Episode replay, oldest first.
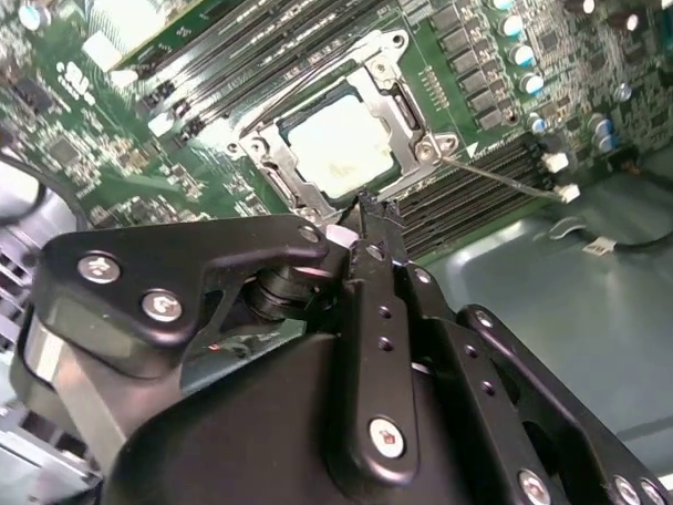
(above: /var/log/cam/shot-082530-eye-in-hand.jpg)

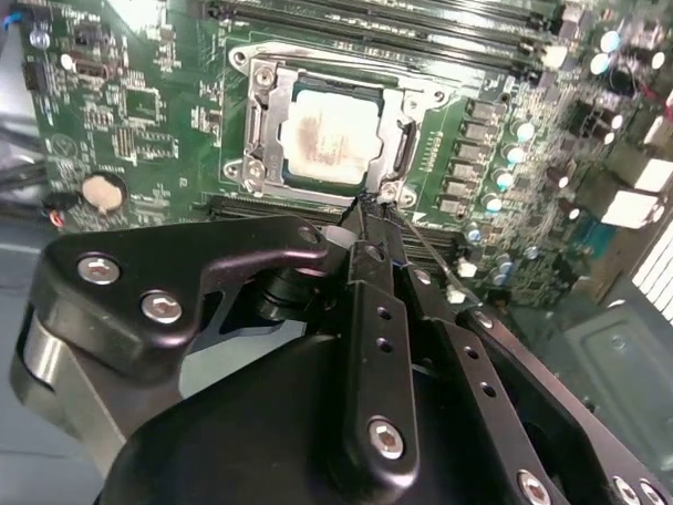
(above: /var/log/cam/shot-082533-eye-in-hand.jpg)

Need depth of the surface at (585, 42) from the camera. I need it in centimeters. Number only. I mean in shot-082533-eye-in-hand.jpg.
19.3
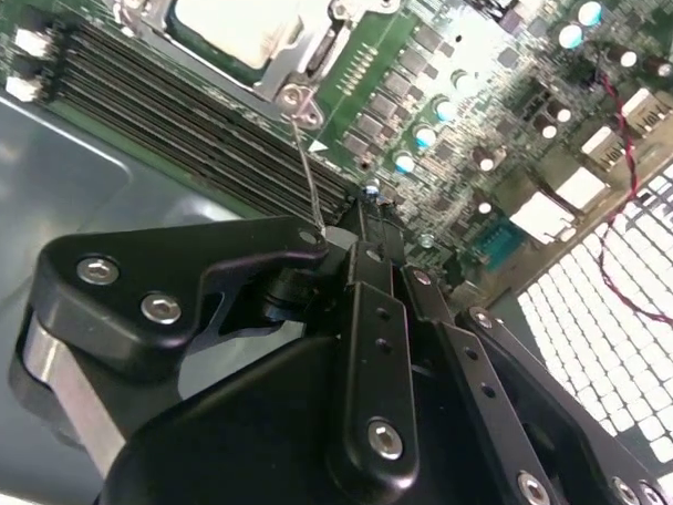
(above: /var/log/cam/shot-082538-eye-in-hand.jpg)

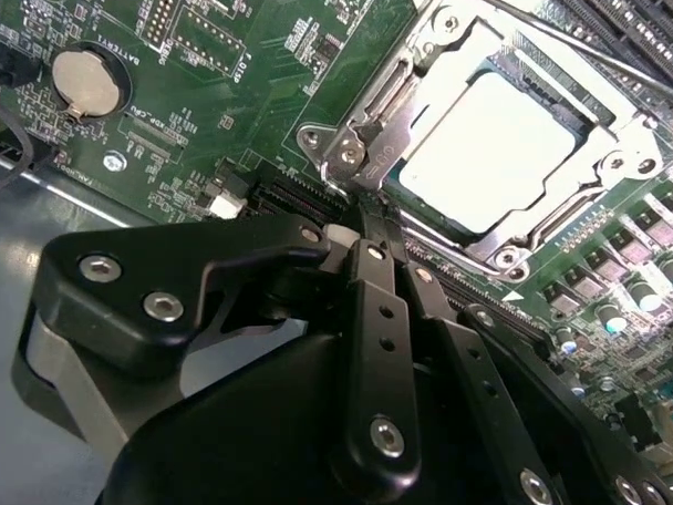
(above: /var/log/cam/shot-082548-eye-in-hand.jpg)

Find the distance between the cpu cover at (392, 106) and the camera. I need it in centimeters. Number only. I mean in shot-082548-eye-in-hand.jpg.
12.9
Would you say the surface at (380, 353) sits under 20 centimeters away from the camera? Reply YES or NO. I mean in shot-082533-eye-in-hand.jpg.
YES
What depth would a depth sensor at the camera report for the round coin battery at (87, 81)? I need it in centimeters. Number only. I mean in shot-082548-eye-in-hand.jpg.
13.1
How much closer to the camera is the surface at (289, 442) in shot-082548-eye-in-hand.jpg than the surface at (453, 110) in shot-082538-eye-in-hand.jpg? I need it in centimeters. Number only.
11.7
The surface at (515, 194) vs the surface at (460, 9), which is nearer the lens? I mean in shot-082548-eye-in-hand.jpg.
surface at (460, 9)
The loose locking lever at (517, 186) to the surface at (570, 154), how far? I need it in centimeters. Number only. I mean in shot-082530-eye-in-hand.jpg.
3.0
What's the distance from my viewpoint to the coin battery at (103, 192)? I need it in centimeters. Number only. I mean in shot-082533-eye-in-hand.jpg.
22.8
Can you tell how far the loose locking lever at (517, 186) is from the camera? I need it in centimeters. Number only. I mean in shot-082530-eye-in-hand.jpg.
23.2
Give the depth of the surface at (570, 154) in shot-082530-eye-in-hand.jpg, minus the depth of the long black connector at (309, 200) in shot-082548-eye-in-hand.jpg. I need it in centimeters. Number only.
5.9
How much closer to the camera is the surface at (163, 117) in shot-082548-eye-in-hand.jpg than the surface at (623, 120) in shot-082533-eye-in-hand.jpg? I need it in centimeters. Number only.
7.0
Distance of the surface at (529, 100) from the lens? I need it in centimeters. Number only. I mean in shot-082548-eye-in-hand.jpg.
12.3
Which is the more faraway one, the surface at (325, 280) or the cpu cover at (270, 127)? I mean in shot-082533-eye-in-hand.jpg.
cpu cover at (270, 127)
